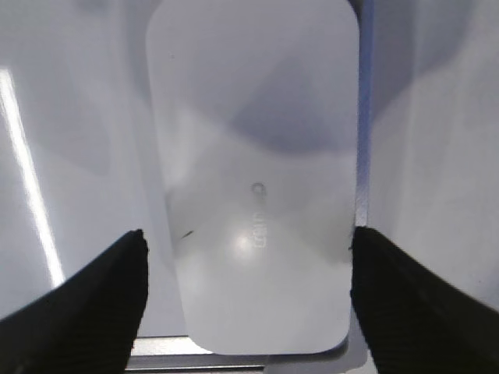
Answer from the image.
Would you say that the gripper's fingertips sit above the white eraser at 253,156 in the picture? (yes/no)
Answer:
No.
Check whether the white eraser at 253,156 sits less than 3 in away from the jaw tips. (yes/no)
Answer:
Yes.
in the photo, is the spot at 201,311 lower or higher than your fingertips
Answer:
Lower.
